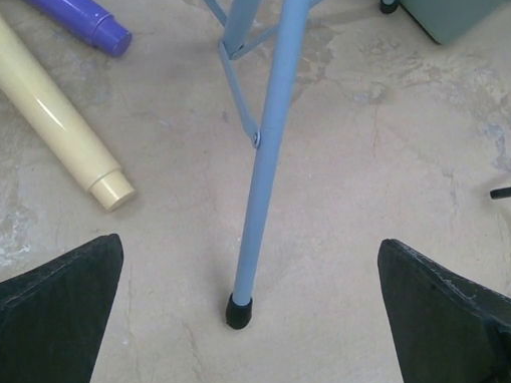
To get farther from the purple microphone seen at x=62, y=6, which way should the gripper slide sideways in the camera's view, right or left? right
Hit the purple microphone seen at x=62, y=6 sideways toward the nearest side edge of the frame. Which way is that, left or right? left
